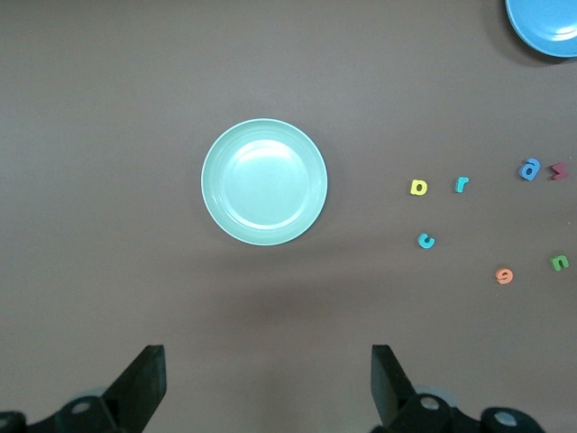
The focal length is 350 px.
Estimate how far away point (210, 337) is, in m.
0.61
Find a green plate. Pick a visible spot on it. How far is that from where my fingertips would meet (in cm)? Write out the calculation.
Where the fingertips would meet: at (269, 352), depth ≈ 16.4 cm
Green plate: at (265, 182), depth ≈ 56.7 cm
Forward = object depth - fingertip depth = 56.7 - 16.4 = 40.3 cm
Right of the fingertips ≈ -3.1 cm
Down from the fingertips ≈ -12.3 cm
Total distance = sqrt(forward^2 + right^2 + down^2) = sqrt(40.3^2 + (-3.1)^2 + (-12.3)^2) = 42.2 cm
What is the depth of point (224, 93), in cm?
55.3
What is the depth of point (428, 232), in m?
0.58
